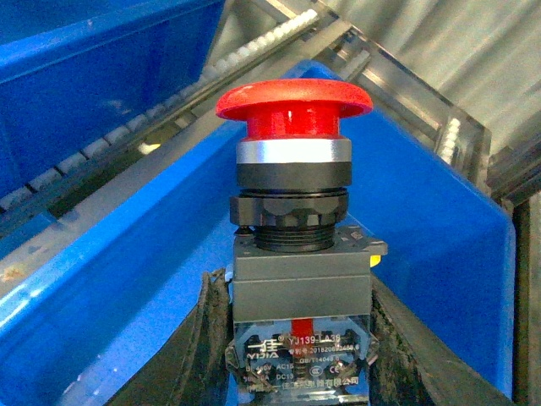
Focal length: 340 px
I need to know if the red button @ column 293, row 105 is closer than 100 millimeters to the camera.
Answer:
yes
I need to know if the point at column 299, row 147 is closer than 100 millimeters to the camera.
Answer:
yes
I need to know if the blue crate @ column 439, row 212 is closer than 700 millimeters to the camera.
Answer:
yes
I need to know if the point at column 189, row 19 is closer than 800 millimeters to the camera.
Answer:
yes
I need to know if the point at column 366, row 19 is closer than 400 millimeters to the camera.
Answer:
no
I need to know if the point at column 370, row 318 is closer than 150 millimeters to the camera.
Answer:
yes
